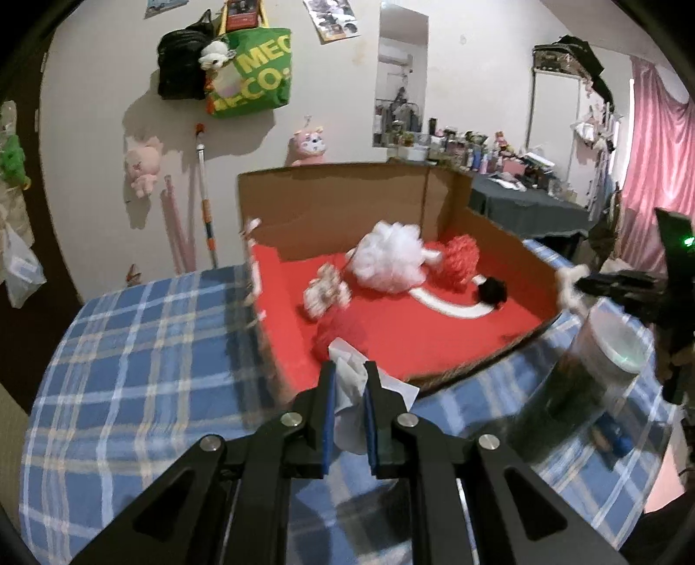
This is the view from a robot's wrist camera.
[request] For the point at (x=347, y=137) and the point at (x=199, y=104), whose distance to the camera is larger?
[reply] point at (x=347, y=137)
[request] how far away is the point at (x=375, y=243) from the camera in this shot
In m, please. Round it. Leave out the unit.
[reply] 0.30
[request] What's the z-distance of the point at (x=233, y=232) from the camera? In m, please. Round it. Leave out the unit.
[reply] 1.18
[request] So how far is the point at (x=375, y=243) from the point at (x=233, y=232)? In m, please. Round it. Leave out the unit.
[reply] 1.10
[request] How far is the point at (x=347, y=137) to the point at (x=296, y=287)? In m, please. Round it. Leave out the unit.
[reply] 1.10
